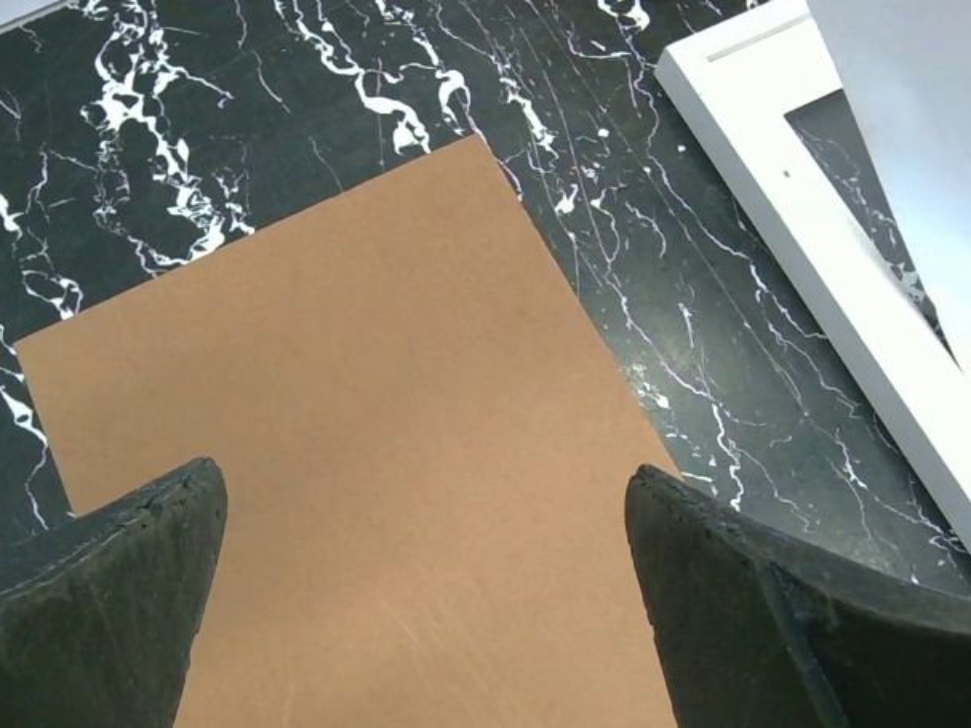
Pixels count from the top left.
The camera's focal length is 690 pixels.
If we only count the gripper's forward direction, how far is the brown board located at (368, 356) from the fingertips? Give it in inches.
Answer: about 7.3 inches
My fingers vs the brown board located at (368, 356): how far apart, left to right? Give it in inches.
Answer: left 1.4 inches
